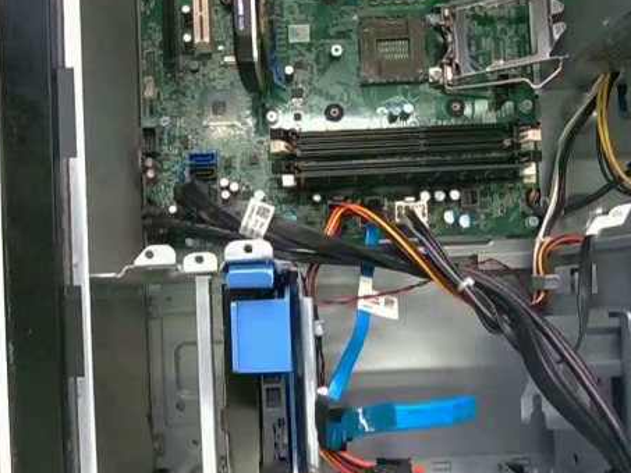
Prompt: Is the spot at pixel (609, 118) or is the spot at pixel (392, 244) the farther one from the camera?
Response: Looks like the spot at pixel (609, 118).

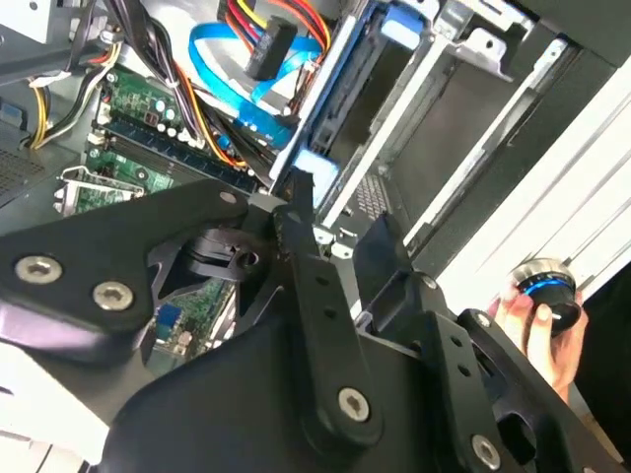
Prompt: Is the spot at pixel (19, 114) or is the spot at pixel (408, 428) the farther one from the camera?
Response: Looks like the spot at pixel (19, 114).

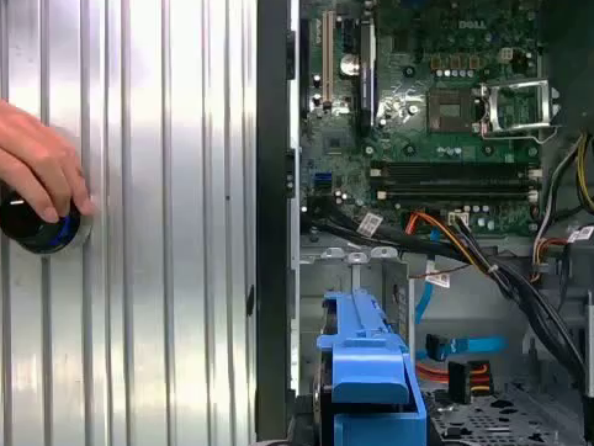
Prompt: Is the spot at pixel (183, 292) or is the spot at pixel (364, 394) the farther one from the camera?
Response: Looks like the spot at pixel (183, 292).

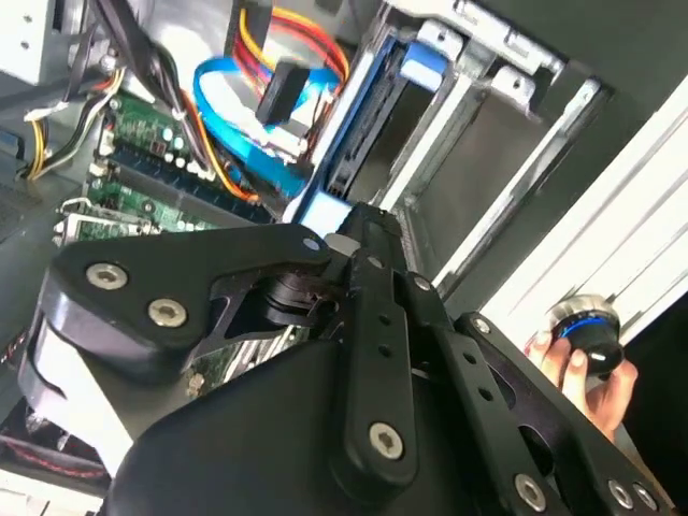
Prompt: Is the spot at pixel (612, 120) or is the spot at pixel (25, 133) the farther one from the camera?
Response: Looks like the spot at pixel (25, 133).

